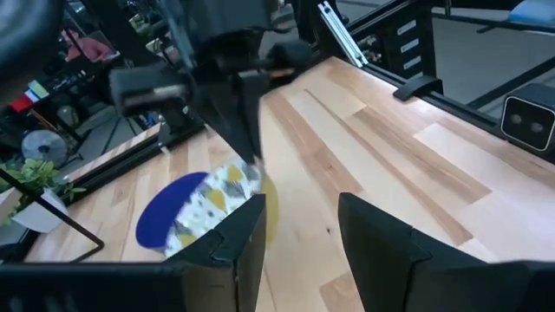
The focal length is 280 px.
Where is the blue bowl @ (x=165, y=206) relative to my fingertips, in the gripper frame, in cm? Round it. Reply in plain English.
It's 17 cm left, 14 cm down and 25 cm forward.
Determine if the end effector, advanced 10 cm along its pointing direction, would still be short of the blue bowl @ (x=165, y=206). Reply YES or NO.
YES
